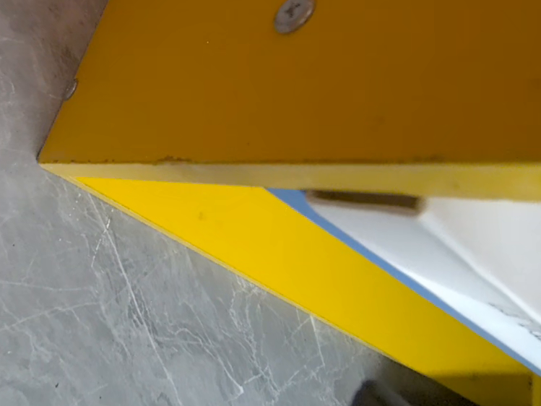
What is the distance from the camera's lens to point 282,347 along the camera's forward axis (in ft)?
1.069

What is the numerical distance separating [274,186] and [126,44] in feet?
0.359

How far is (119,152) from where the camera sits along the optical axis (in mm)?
152

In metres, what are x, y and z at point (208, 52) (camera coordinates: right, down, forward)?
(-0.018, -0.041, 0.138)

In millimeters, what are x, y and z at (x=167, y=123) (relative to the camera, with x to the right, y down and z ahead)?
(-30, -22, 138)

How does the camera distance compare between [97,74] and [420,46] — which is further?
[97,74]

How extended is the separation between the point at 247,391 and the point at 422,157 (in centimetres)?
25.1

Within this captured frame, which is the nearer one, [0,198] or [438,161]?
[438,161]

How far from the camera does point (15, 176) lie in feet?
0.650

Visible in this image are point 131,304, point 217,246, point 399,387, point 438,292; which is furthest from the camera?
point 399,387

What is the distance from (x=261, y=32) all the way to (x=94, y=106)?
0.089 meters

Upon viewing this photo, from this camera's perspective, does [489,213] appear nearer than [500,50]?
No

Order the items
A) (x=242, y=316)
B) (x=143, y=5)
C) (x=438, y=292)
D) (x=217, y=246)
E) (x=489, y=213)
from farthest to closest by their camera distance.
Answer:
1. (x=242, y=316)
2. (x=217, y=246)
3. (x=143, y=5)
4. (x=438, y=292)
5. (x=489, y=213)

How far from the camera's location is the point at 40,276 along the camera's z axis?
210 millimetres

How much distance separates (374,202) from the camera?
0.337ft

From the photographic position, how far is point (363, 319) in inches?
14.44

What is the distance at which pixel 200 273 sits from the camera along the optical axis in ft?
0.911

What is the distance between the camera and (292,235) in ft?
1.028

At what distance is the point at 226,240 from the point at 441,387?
252 millimetres

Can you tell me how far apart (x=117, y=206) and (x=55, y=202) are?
32mm

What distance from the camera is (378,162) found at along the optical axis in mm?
88

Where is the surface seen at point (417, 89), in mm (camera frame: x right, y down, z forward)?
(22, -18, 88)
